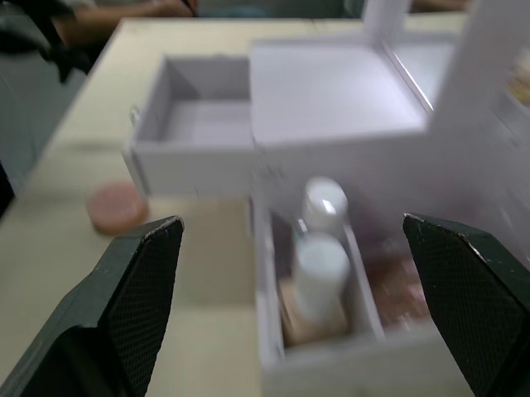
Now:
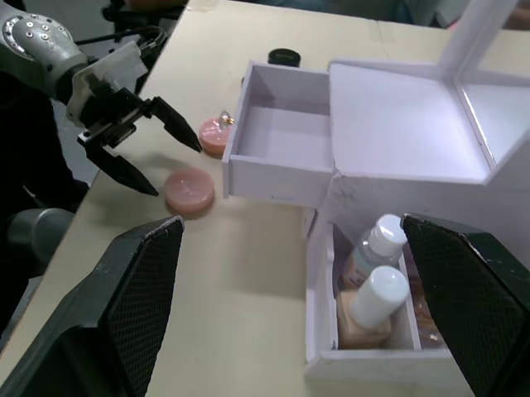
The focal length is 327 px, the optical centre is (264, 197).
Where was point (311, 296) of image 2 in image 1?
[262, 301]
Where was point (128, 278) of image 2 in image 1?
on the gripper
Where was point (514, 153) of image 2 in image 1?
[445, 87]
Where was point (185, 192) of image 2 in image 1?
[113, 209]
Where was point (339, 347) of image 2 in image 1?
[285, 351]
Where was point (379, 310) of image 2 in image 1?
[320, 296]
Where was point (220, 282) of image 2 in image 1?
hidden
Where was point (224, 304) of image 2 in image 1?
hidden
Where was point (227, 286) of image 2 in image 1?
hidden
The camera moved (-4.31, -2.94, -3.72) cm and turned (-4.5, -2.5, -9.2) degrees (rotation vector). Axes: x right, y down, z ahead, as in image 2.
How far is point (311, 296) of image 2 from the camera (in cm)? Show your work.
Same point in image 1: (262, 301)
Lens distortion: small
With the camera's turn undone = (262, 301) rotated by (4.5, 2.5, 9.2) degrees = (262, 273)
Shift in x = 262 - 311 = -49 px
Pixels from centre = 262 - 264 = -2 px
Depth = (focal length * move right - pixels from centre * move ahead) / shift = (327 * (-4.31) - (-2) * (-3.72)) / (-49) = (-1409.37 - 7.44) / (-49) = -1416.81 / (-49) = 28.9 cm
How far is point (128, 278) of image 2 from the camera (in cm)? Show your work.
Same point in image 1: it moves with the camera, so can't triangulate
Depth ≈ 6.4 cm
